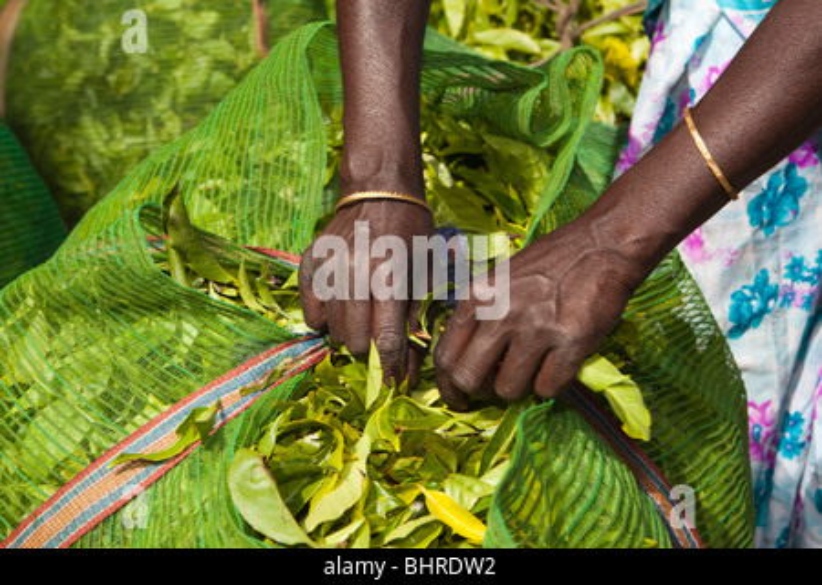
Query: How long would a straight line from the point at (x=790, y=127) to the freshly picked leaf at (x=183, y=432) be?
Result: 0.45 m
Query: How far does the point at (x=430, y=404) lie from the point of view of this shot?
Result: 0.92 m
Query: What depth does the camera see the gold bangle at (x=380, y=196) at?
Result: 0.92 m
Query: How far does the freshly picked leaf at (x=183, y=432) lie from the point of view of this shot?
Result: 0.85 m
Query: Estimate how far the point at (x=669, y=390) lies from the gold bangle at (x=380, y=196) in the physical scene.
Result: 0.26 m
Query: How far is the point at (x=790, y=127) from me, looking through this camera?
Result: 0.82 m
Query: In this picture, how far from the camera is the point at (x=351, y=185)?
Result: 0.94 m
